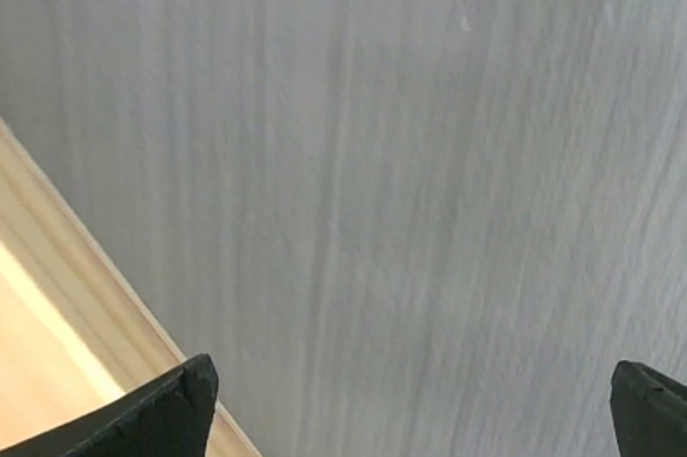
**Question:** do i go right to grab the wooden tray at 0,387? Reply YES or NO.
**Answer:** NO

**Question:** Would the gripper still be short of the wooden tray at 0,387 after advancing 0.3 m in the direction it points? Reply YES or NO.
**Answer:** NO

